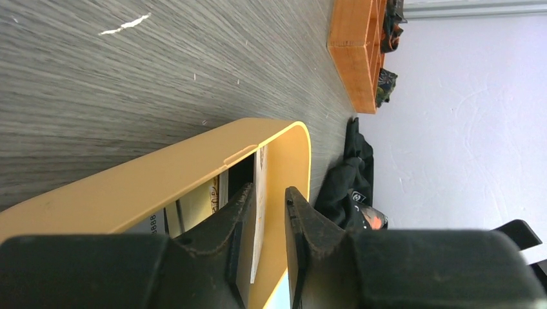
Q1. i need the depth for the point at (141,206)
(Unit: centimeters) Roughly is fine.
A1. Close to 8 cm.

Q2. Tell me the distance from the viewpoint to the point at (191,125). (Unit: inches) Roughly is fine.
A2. I'd estimate 6 in.

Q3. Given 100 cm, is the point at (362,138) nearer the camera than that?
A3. Yes

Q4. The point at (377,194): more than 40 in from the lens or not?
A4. No

